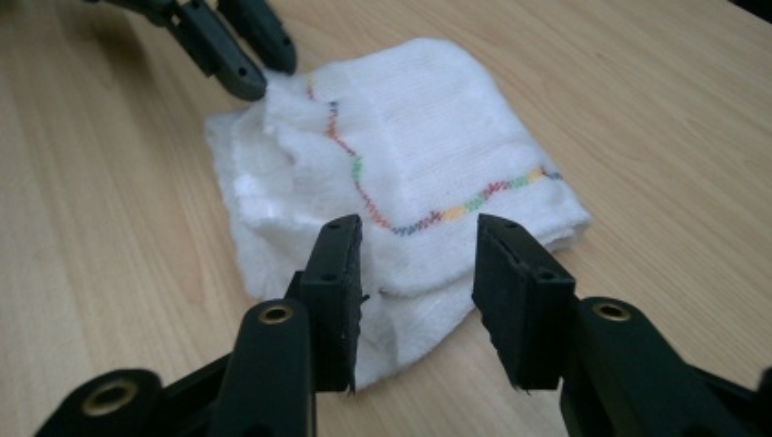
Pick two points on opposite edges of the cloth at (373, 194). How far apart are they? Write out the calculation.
Actual size ≈ 13.9 cm
Endpoints: (247, 287), (503, 100)
Size in the image = √((503 − 247)² + (287 − 100)²) = 317 px
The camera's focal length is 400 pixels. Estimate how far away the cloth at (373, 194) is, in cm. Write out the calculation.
Depth = focal length × actual size / size in the image = 400 × 13.9 / 317 = 17.5 cm
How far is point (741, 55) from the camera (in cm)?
30.2
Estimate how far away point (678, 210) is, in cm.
20.6
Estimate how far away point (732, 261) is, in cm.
19.2
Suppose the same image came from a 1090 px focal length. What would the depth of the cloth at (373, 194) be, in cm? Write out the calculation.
Depth = focal length × actual size / size in the image = 1090 × 13.9 / 317 = 47.8 cm
